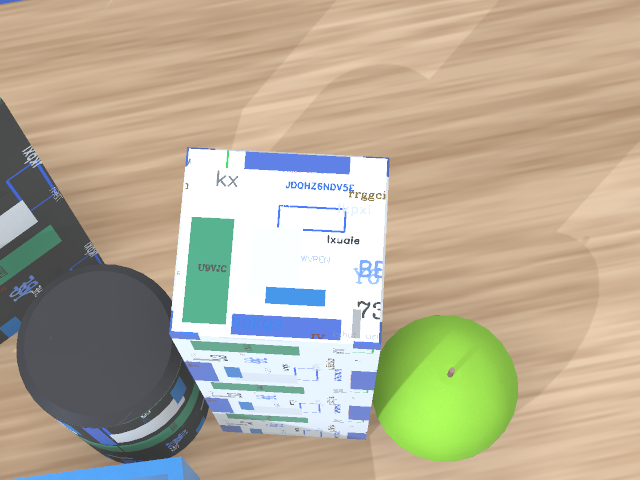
Prompt: depth from camera for the can seen at (110, 364)
Use millimetres.
Response: Approximately 494 millimeters.

Prompt: What's the z-distance of point (397, 369) from the camera? Use millimetres.
Response: Approximately 560 millimeters.

Prompt: Quick one: depth of point (248, 65)? Use millimetres.
Response: Approximately 664 millimeters.

Prompt: how about the box seen at (282, 288), is it farther than 300 millimeters from the camera
Reply YES or NO.
Response: YES.

Prompt: How far does point (186, 383) lie from the point of view of this shot? Use millimetres.
Response: Approximately 523 millimeters.

Prompt: Is it point (64, 177) or point (411, 363) that's closer to the camera?
Response: Point (411, 363).

Prompt: depth from camera for point (379, 211)
Use millimetres.
Response: Approximately 419 millimeters.

